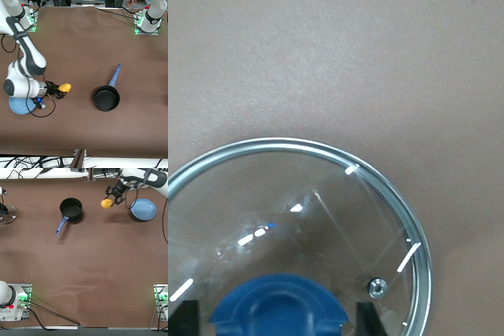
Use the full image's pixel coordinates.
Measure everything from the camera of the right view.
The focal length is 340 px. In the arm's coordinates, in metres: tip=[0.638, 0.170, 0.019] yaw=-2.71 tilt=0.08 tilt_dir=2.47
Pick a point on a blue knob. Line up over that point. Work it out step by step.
Blue knob: at (274, 335)
Where the gripper would land: (278, 314)
Gap right in the picture ≈ -0.001 m
Gap up in the picture ≈ 0.000 m
Picture right, in the arm's axes = (cos(yaw), sin(yaw)) = (cos(-2.71), sin(-2.71)) = (-0.908, -0.418)
Picture up, in the arm's axes = (-sin(yaw), cos(yaw)) = (0.418, -0.908)
Move = gap right * picture right + gap up * picture up = -0.001 * (-0.908, -0.418) + 0.000 * (0.418, -0.908) = (0.001, 0.000) m
Goal = tip + move = (0.638, 0.170) + (0.001, 0.000) = (0.639, 0.170) m
Distance to move = sqrt(0.001^2 + 0.000^2) = 0.001 m
Lined up already (within 0.02 m)? 0.001 < 0.02, so yes
